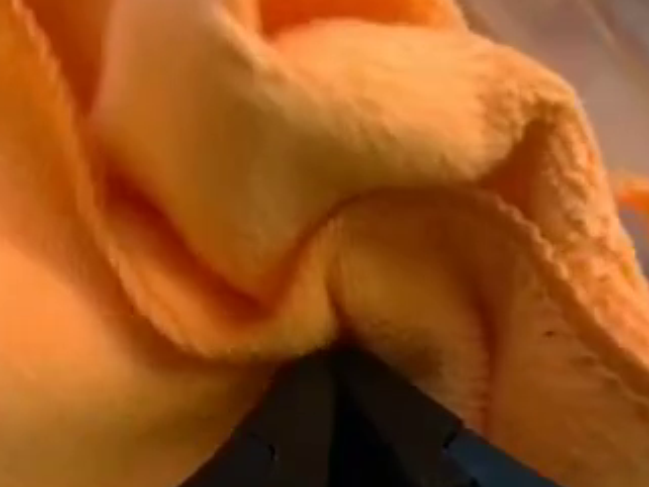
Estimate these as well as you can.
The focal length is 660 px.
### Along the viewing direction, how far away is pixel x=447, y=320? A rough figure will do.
10cm

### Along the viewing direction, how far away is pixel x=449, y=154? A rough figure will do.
9cm

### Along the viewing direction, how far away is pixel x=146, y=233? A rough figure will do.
10cm

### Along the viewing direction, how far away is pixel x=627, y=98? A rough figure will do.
20cm

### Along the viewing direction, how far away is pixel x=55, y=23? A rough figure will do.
11cm

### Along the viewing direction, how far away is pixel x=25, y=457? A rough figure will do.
9cm

